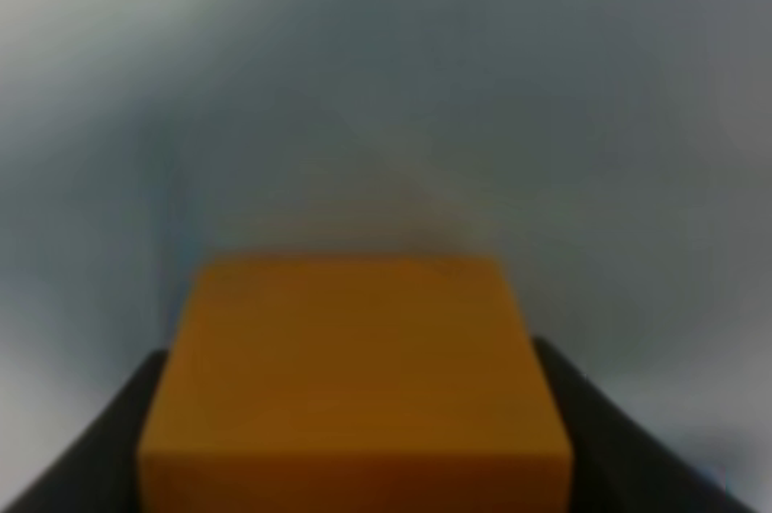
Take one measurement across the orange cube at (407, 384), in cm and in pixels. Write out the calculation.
Actual size ≈ 4.3 cm
Edge pixels: (158, 384), (547, 384)
Apparent size = 547 - 158 = 389 px
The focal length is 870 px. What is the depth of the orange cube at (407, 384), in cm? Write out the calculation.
Depth = focal length · actual size / apparent size = 870 · 4.3 / 389 = 9.6 cm
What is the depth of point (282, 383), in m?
0.10
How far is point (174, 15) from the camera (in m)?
0.10
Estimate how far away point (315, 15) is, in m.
0.10
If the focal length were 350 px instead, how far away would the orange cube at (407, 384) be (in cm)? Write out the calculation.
Depth = focal length · actual size / apparent size = 350 · 4.3 / 389 = 3.9 cm
